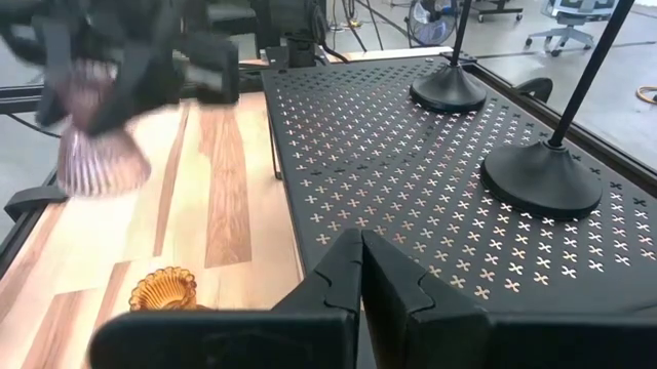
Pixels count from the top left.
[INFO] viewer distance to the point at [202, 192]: 0.415 meters
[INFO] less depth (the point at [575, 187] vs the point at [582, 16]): the point at [575, 187]
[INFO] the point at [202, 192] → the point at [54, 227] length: 0.157 meters
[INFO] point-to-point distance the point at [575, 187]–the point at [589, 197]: 0.009 meters
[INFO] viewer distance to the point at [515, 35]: 3.953 meters
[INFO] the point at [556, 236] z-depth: 0.178 meters
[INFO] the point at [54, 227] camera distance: 0.365 meters
